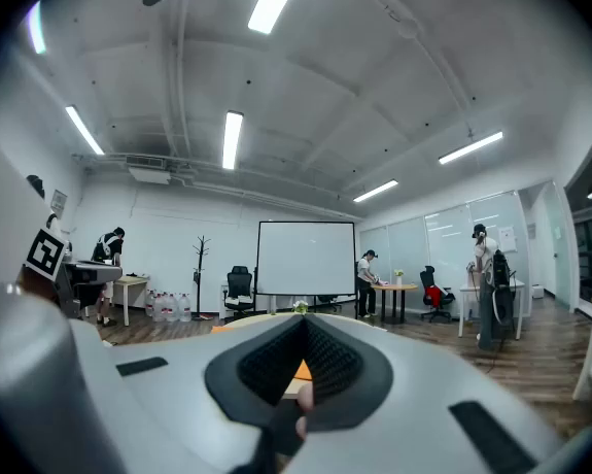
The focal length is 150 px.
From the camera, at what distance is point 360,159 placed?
11.273ft

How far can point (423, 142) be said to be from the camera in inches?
87.34

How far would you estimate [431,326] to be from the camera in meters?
2.002

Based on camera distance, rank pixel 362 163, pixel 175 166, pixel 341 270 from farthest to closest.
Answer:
pixel 362 163 > pixel 175 166 > pixel 341 270

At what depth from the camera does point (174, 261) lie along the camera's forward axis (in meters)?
2.867

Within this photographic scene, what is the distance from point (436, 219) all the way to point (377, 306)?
2.759 meters

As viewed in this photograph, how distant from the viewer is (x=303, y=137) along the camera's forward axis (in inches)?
116.22

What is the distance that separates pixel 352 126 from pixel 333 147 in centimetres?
71.1

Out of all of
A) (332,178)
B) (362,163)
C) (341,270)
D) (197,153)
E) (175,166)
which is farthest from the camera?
(332,178)

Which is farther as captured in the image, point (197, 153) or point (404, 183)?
point (404, 183)

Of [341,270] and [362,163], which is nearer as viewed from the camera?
[341,270]

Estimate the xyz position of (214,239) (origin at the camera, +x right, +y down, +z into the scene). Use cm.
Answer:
(-186.0, 5.4, 335.2)

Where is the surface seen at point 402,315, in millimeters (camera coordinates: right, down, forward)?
(2103, 1581, 2502)

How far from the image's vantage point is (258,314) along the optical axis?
341.0 cm

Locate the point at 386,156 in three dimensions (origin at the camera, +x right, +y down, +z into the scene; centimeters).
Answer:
(207.4, -189.5, 303.6)

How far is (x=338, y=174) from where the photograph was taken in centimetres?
417.3

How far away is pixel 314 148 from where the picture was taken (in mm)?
3232

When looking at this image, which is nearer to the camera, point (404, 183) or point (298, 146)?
point (298, 146)

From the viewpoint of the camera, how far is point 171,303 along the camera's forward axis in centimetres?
243.7

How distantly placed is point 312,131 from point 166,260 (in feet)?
13.274

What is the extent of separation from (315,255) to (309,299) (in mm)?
2550

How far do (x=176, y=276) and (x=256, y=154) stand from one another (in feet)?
10.789

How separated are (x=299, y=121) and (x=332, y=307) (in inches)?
176.98
